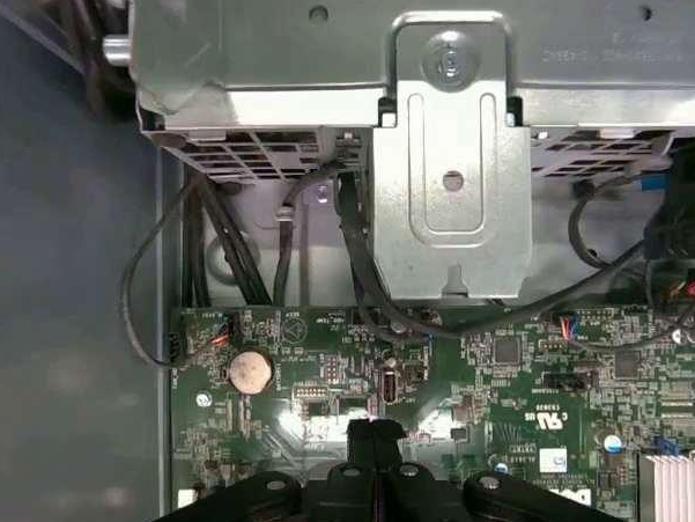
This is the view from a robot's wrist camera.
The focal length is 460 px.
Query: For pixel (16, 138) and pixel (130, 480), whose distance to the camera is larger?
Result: pixel (130, 480)
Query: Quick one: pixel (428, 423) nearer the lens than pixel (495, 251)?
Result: no
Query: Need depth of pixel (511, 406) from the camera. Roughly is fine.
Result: 221 mm
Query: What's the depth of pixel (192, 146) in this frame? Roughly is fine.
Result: 166 mm
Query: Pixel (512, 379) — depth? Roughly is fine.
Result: 221 mm
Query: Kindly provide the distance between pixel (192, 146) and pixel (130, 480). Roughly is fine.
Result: 137 mm
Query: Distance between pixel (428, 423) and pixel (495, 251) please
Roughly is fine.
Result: 115 mm
